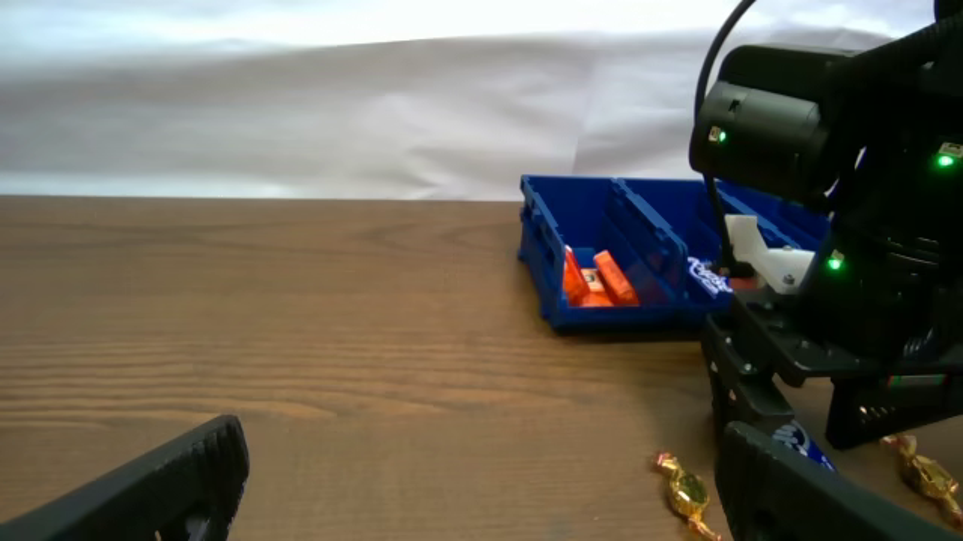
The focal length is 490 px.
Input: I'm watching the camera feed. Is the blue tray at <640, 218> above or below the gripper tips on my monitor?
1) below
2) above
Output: 2)
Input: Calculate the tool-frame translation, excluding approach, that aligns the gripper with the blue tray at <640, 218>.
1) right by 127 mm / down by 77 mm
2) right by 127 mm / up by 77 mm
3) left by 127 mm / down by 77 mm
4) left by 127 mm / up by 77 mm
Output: 1)
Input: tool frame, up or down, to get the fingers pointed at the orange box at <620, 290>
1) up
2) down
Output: 2)
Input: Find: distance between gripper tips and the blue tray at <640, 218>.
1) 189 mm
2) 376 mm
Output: 2)
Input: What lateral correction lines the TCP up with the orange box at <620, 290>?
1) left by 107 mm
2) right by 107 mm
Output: 2)
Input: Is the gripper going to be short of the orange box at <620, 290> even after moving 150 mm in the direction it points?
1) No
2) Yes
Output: 2)
